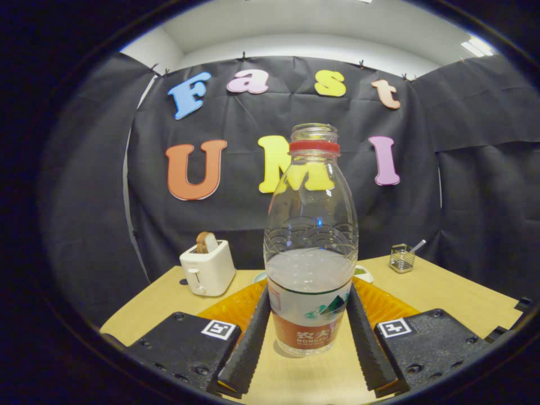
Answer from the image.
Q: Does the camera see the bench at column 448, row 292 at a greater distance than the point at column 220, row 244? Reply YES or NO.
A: NO.
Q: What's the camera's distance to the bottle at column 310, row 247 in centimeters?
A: 9.0 centimetres from the camera.
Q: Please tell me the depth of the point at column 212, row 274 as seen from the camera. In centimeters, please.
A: Close to 49.8 centimetres.
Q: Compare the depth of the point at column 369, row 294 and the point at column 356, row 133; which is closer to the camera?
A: The point at column 369, row 294, by the look of it.
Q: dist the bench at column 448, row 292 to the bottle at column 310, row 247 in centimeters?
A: I'd say 59.1 centimetres.
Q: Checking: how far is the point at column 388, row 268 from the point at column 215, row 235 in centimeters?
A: About 72.6 centimetres.
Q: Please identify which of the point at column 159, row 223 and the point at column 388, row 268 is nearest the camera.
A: The point at column 388, row 268.
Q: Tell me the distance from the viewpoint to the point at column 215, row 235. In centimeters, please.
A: Close to 76.6 centimetres.
